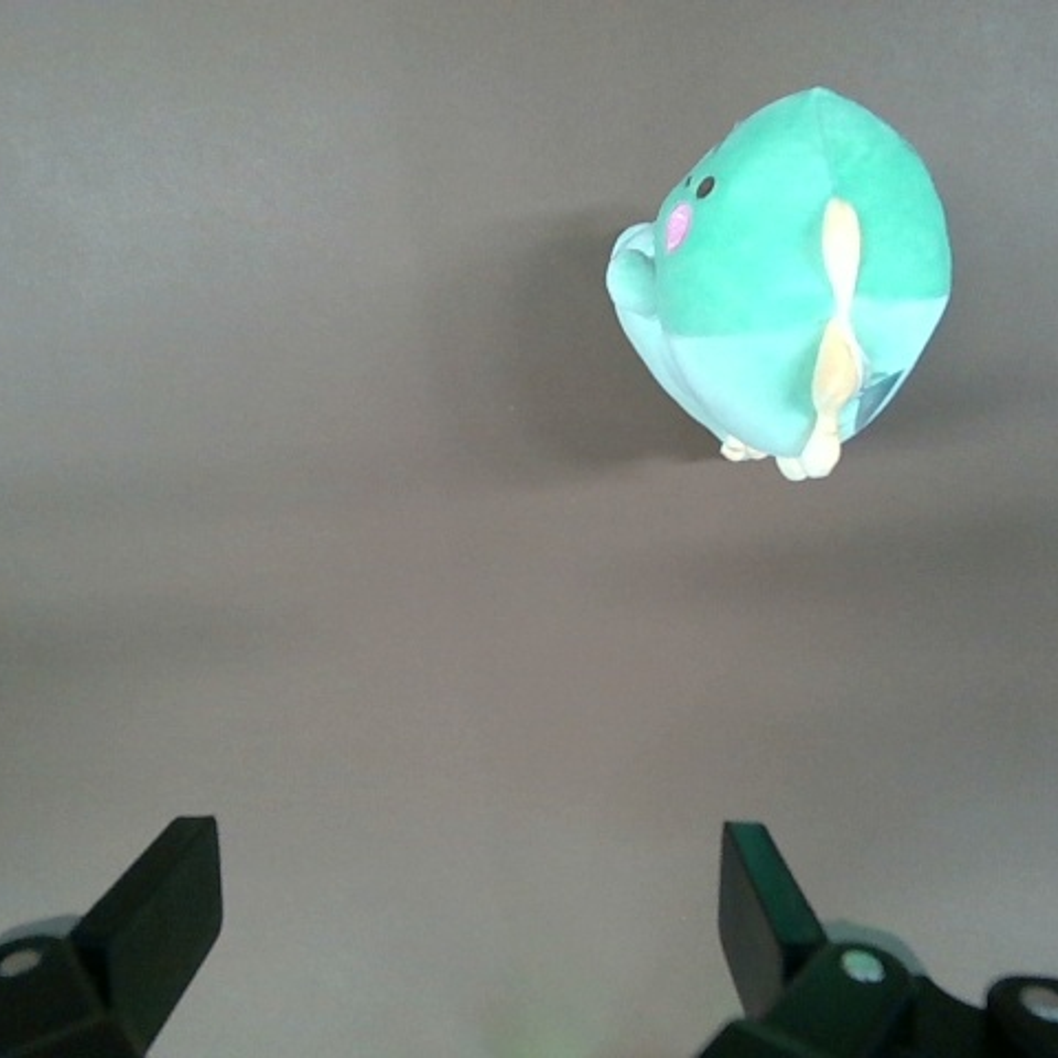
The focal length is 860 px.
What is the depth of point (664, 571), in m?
0.498
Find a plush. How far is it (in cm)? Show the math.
Position in the image: (781, 296)
Opposite edges: (692, 170), (899, 386)
Size in pixels = sqrt((899 - 692)^2 + (386 - 170)^2) = 299 px
Physical size ≈ 10.6 cm
Depth = focal length * physical size / size in pixels = 860 * 10.6 / 299 = 30.5 cm
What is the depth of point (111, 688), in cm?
53.4
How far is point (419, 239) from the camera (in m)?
0.446
